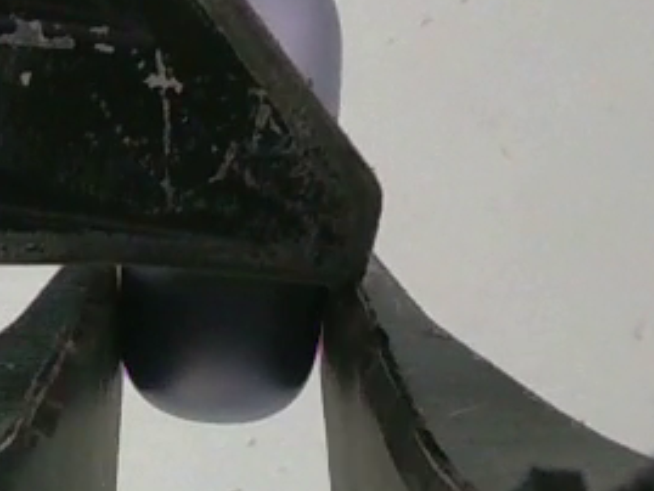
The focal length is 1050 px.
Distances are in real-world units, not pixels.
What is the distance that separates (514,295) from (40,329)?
26.4 centimetres

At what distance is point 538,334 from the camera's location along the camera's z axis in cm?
34.9

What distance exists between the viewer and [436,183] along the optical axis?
365mm

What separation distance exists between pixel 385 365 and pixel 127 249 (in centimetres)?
3.0

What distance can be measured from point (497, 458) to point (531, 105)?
300 millimetres

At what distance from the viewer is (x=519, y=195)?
0.359 m

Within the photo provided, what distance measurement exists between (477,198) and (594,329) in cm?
5.6

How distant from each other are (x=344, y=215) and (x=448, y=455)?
4.4cm

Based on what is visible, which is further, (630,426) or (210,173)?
(630,426)

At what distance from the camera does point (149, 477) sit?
1.193 ft

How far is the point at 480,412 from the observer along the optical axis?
0.088 meters

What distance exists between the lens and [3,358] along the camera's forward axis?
0.098m

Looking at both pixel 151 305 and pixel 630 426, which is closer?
pixel 151 305

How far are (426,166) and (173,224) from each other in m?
0.263

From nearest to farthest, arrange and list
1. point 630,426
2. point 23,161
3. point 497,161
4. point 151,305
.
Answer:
point 23,161, point 151,305, point 630,426, point 497,161

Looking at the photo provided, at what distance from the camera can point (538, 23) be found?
0.370 meters

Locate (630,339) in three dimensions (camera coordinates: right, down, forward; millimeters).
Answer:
(95, 28, 344)

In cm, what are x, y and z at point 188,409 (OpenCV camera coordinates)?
(-1.7, 2.0, 13.0)

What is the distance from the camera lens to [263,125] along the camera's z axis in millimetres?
109

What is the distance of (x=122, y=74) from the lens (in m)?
0.103

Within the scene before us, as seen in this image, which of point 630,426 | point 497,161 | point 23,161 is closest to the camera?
point 23,161

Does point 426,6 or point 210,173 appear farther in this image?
point 426,6

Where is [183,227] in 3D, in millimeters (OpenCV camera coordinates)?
(-15, -2, 111)
